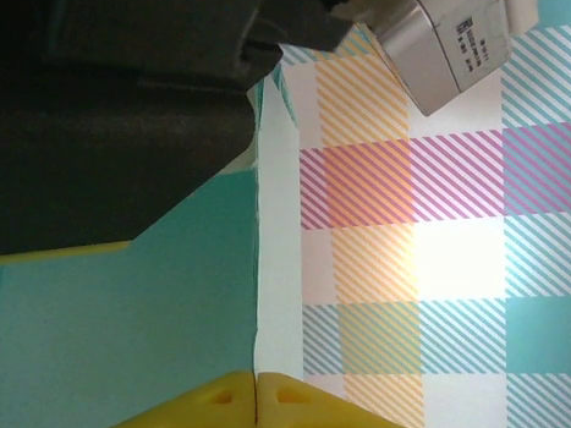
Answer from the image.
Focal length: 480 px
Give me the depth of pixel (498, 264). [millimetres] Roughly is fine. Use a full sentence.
The z-distance from the camera to pixel (498, 264) is 514 millimeters.

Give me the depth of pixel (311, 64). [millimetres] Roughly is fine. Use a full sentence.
The z-distance from the camera to pixel (311, 64) is 494 millimeters.

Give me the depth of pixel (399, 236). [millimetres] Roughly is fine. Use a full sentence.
The z-distance from the camera to pixel (399, 236) is 521 millimeters.

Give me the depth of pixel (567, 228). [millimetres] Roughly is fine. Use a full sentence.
The z-distance from the camera to pixel (567, 228) is 497 millimeters.

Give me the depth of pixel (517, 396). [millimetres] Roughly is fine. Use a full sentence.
The z-distance from the camera to pixel (517, 396) is 540 millimeters.

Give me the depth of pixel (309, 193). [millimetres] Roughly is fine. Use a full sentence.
The z-distance from the camera to pixel (309, 193) is 523 millimeters.

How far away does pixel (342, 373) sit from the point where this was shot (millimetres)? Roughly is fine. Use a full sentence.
Pixel (342, 373) sits 562 millimeters from the camera.

